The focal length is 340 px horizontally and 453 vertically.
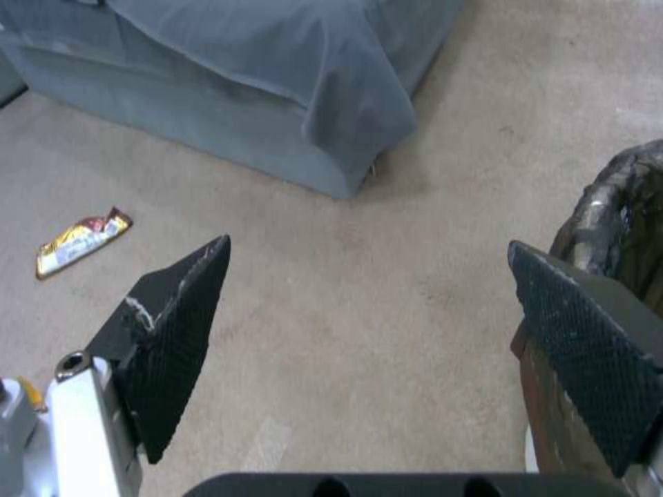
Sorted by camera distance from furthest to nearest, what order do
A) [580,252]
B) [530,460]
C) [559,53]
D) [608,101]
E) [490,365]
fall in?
[559,53]
[608,101]
[490,365]
[530,460]
[580,252]

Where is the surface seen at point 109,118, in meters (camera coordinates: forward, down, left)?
(1.037, -0.308, 0.690)

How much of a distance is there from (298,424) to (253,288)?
8.32 inches

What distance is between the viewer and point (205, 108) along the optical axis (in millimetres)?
726

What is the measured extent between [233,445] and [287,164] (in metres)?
0.408

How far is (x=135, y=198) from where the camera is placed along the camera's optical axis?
31.97 inches

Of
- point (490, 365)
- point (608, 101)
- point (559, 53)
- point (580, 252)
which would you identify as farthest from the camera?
point (559, 53)

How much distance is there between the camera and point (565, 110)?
69.4 centimetres

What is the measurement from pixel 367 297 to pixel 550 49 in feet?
2.262

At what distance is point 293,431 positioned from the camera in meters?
0.461

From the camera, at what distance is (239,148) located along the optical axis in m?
0.747

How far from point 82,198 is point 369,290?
77.5 centimetres

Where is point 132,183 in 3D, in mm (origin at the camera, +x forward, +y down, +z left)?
(845, -126, 502)

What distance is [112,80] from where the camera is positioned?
878mm

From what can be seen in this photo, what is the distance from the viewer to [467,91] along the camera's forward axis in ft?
2.595

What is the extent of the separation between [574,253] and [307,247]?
0.453 m

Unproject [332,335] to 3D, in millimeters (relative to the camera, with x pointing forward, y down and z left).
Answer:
(527, 100, -1)

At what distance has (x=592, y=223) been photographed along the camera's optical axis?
236 millimetres

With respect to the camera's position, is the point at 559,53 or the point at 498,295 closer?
the point at 498,295

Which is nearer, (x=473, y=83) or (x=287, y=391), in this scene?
(x=287, y=391)

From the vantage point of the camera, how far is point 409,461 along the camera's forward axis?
417 millimetres

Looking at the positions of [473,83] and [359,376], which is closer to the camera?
[359,376]

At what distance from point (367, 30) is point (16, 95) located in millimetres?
1517
